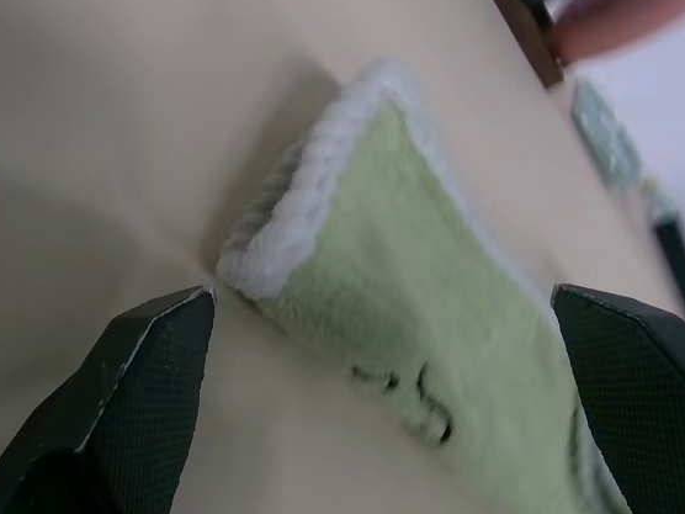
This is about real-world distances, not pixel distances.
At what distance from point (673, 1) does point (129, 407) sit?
514 mm

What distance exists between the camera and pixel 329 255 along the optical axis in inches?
4.72

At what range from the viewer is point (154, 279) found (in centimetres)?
10.2

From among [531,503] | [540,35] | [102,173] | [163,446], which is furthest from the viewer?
[540,35]

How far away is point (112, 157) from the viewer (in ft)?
0.341

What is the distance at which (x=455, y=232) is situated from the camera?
0.175 m

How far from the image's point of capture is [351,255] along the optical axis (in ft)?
0.407

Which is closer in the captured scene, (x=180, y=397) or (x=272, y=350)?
(x=180, y=397)

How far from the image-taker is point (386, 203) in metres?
0.142

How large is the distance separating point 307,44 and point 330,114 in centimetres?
4.3

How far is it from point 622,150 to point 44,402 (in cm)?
69.0

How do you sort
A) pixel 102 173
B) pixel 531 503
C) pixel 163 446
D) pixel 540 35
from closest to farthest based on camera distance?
pixel 163 446, pixel 102 173, pixel 531 503, pixel 540 35

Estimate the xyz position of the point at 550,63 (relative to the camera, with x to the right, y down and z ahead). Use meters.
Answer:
(0.202, -0.189, 0.473)

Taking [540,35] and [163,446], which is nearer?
[163,446]

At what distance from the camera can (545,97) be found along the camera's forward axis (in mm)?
485

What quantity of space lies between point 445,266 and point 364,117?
0.057 m

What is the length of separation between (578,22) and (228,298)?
18.97 inches

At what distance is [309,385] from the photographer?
0.390ft

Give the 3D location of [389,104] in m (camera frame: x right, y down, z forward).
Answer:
(0.015, -0.049, 0.157)

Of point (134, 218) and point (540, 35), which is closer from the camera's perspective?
point (134, 218)

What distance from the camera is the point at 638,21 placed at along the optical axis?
1.396 ft

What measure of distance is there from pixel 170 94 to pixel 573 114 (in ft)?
1.839

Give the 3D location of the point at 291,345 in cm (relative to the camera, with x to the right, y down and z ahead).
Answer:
(-1.2, 2.1, 11.7)
